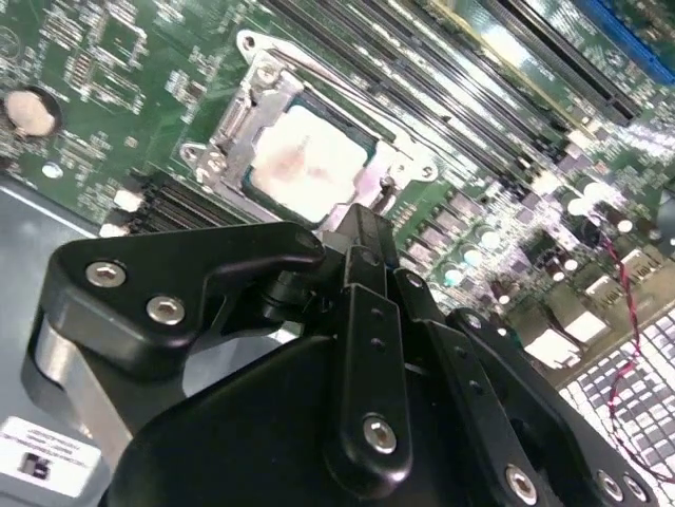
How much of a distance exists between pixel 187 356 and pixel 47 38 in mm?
174

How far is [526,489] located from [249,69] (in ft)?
0.560

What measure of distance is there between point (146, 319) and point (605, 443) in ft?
0.329

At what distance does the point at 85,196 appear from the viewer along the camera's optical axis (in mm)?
208

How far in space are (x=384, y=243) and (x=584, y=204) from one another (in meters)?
0.110

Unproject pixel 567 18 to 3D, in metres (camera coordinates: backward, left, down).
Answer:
(-0.163, -0.091, -0.091)

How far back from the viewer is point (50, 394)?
7.9 cm

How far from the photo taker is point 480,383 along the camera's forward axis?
0.088 meters

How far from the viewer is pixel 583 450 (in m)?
0.086

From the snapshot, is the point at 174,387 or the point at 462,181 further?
the point at 462,181

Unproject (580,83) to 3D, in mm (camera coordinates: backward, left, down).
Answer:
(-168, -99, -67)

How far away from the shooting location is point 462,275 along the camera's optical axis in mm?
221

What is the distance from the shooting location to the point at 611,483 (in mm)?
81

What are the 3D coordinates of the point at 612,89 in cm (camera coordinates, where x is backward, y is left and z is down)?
(-16.7, -11.2, -6.5)

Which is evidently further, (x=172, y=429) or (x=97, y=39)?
(x=97, y=39)

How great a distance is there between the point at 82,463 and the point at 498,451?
0.441 feet

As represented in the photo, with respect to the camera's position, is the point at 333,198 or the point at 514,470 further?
the point at 333,198

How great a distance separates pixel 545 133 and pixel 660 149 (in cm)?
5.6

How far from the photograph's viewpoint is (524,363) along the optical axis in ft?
0.367

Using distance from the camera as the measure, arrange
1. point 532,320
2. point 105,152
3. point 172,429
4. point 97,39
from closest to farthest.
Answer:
1. point 172,429
2. point 97,39
3. point 105,152
4. point 532,320

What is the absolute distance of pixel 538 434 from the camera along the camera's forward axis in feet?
0.320

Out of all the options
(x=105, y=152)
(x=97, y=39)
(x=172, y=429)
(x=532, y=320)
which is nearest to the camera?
(x=172, y=429)

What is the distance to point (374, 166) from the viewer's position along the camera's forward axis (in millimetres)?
188
